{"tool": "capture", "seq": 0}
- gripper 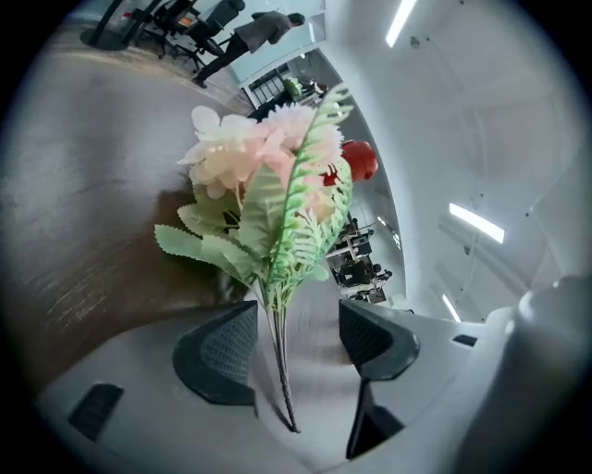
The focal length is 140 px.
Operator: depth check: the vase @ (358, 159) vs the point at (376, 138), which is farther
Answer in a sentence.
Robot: In this photo, of the vase @ (358, 159) and the point at (376, 138), the more distant one is the point at (376, 138).
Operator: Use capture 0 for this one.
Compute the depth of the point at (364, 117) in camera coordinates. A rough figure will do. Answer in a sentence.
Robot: The range from the camera to the point at (364, 117) is 2.2 meters.
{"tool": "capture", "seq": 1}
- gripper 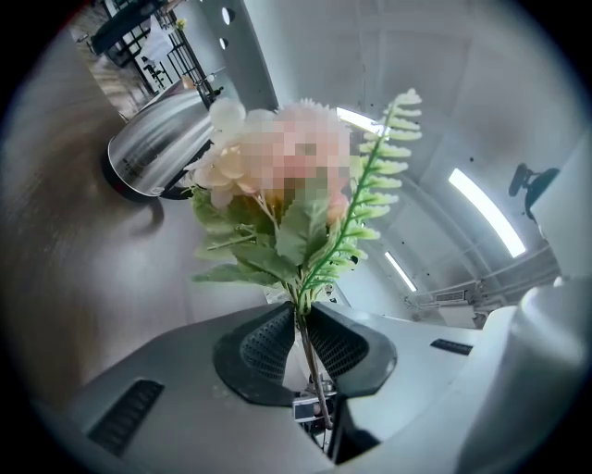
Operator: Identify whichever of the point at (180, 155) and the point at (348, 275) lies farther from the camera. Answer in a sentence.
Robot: Of the point at (180, 155) and the point at (348, 275), the one sitting further away is the point at (348, 275).
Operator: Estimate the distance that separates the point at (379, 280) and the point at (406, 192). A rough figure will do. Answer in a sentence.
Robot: The estimated distance from the point at (406, 192) to the point at (379, 280) is 2.8 meters.
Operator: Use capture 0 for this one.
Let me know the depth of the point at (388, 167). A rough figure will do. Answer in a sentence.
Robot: The z-distance from the camera to the point at (388, 167) is 2.6 meters.
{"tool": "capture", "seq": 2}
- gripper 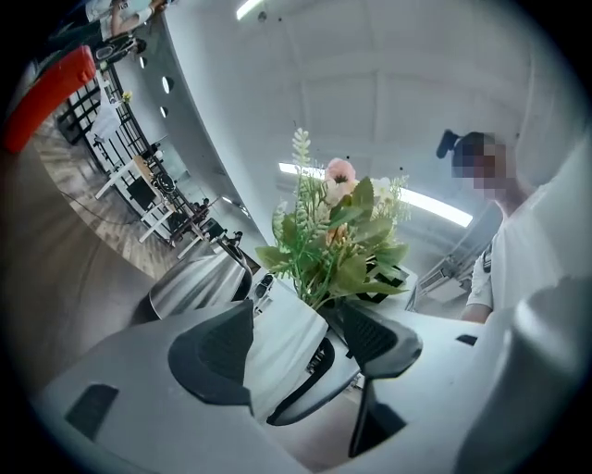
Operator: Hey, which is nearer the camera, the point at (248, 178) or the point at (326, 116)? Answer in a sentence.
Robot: In the depth comparison of the point at (248, 178) and the point at (326, 116), the closer one is the point at (326, 116).
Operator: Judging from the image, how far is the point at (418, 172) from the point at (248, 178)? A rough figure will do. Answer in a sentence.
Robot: A straight line from the point at (418, 172) to the point at (248, 178) would be 3.6 meters long.
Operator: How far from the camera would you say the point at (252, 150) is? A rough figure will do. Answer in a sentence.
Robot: The camera sees the point at (252, 150) at a depth of 3.0 meters.
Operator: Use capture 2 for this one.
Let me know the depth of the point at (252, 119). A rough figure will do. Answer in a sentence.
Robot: The distance between the camera and the point at (252, 119) comes out to 2.5 meters.
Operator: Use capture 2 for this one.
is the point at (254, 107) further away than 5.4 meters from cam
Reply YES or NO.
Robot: NO.
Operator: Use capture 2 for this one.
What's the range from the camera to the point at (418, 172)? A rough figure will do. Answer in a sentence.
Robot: In camera coordinates, the point at (418, 172) has a depth of 1.7 meters.
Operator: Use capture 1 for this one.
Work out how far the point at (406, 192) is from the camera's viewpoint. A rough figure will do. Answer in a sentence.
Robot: Relative to the camera, the point at (406, 192) sits at a depth of 2.3 meters.
